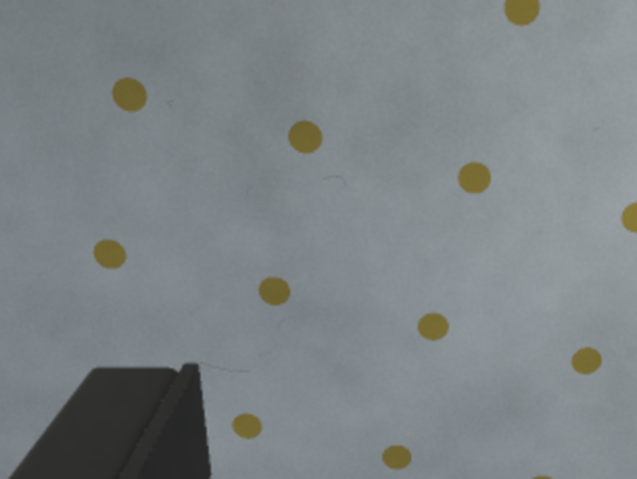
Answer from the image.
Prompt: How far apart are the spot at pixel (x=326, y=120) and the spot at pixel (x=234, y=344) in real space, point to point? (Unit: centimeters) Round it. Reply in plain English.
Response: My estimate is 7 centimeters.

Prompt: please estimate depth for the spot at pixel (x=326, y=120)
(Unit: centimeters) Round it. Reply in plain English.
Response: Depth: 20 centimeters.

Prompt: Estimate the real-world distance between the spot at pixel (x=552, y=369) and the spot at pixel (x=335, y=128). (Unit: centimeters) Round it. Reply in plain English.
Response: Around 9 centimeters, point to point.

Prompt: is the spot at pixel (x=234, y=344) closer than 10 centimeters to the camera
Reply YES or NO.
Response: NO

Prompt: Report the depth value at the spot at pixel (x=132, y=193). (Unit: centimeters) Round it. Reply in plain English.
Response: Close to 21 centimeters.

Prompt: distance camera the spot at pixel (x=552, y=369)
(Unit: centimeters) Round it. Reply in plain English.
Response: The spot at pixel (x=552, y=369) sits about 21 centimeters away.

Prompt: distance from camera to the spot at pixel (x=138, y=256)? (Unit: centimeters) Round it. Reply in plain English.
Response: It's 22 centimeters away.

